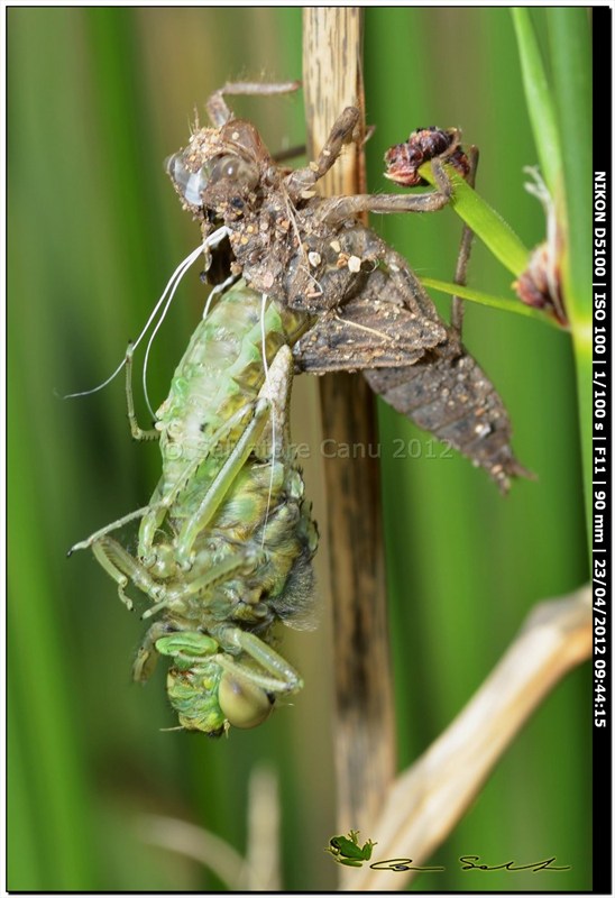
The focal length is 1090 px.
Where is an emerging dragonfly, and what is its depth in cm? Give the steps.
Location: (244, 408)
Endpoints: (194, 726), (351, 111)
Apparent size = √((351 - 194)² + (726 - 111)²) = 635 px
Actual size ≈ 3.0 cm
Distance = focal length · actual size / apparent size = 1090 · 3.0 / 635 = 5.1 cm
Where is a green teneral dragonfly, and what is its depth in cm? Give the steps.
Location: (221, 521)
Endpoints: (208, 733), (241, 282)
Apparent size = √((241 - 208)² + (733 - 282)²) = 452 px
Actual size ≈ 2.1 cm
Distance = focal length · actual size / apparent size = 1090 · 2.1 / 452 = 5.1 cm
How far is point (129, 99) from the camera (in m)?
0.060
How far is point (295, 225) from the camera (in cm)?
4.9
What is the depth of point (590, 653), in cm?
5.5
